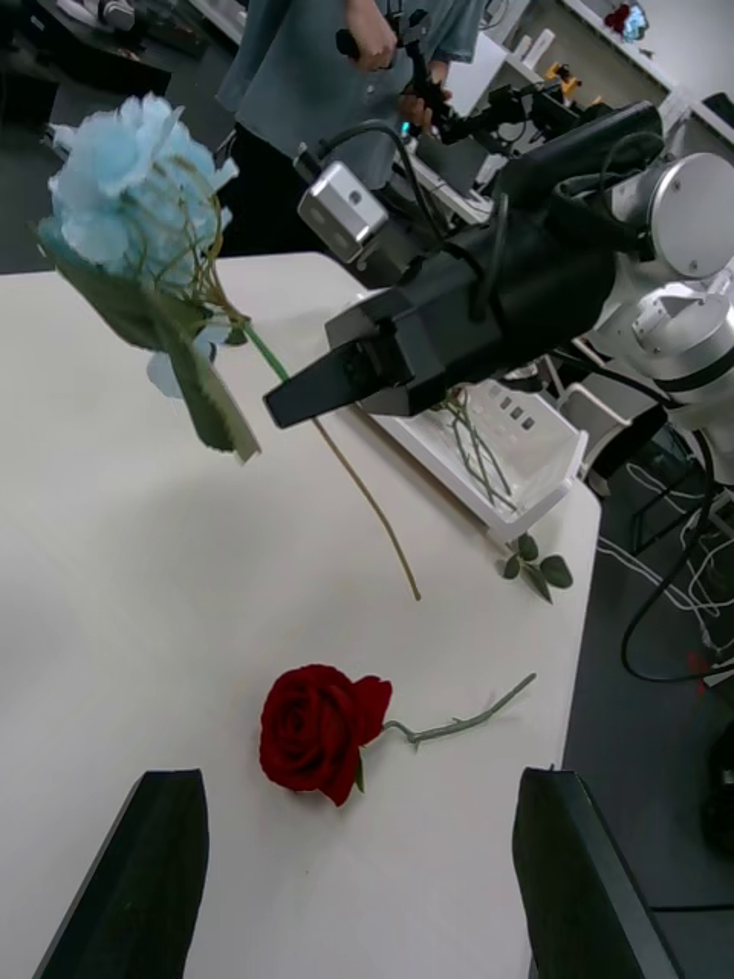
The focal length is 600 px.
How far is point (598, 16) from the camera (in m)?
4.562
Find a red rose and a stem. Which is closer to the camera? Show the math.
Red rose: at (309, 728), depth ≈ 38.4 cm
Stem: at (416, 739), depth ≈ 49.4 cm
Depths: 38.4 < 49.4
Closer: red rose
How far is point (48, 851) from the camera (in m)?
0.307
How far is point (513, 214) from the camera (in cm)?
33.7
